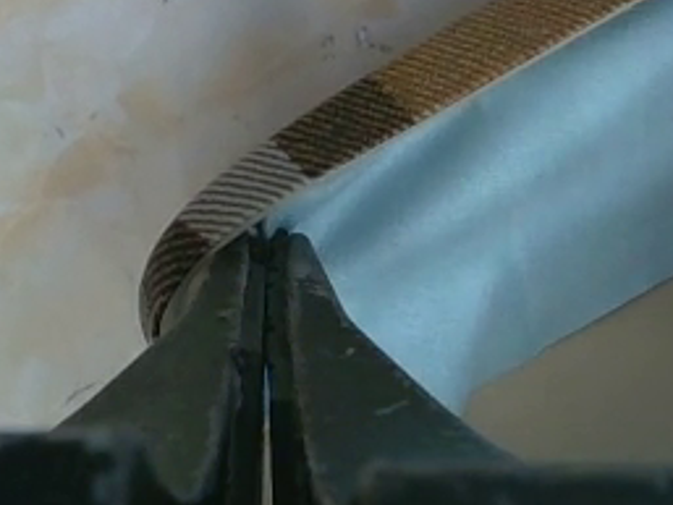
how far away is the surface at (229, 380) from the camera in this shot 9.4 cm
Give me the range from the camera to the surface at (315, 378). 9.5 cm
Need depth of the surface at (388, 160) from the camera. 14.9 cm
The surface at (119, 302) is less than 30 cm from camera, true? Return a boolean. true
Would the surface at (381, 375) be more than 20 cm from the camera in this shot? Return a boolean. false
